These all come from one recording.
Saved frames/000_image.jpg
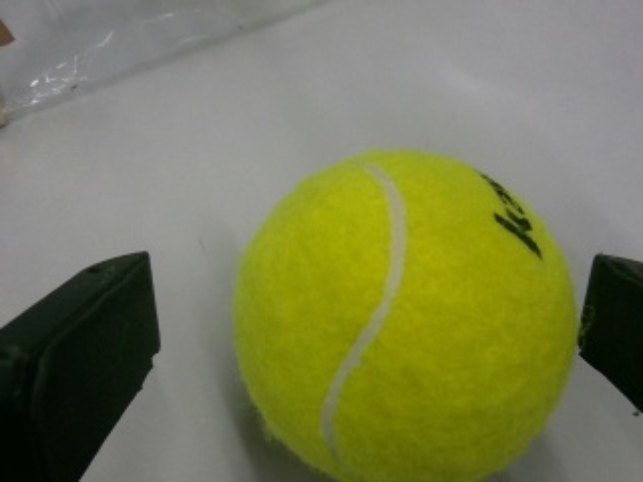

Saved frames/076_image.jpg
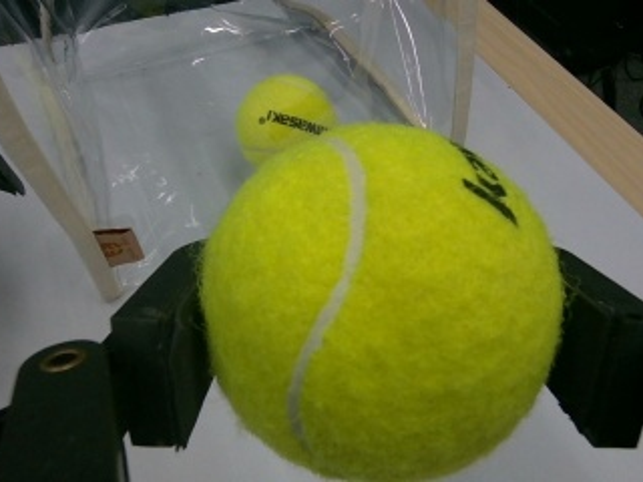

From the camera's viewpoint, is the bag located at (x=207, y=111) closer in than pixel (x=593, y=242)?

no

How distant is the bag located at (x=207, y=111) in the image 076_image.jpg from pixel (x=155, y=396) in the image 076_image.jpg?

around 30.7 cm

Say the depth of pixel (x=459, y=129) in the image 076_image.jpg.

around 28.7 cm

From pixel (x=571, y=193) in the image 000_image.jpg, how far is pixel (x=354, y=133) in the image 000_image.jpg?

around 7.2 cm

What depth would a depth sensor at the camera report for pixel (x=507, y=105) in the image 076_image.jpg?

around 36.2 cm

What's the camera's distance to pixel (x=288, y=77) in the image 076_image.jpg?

around 26.9 cm

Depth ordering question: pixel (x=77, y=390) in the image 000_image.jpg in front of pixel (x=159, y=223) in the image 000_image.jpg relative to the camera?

yes

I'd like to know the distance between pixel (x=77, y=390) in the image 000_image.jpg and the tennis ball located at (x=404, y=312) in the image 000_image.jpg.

around 4.7 cm

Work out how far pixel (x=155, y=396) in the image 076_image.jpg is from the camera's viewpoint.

around 6.7 cm

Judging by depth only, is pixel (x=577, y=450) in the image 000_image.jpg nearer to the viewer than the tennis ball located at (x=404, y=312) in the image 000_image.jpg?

no

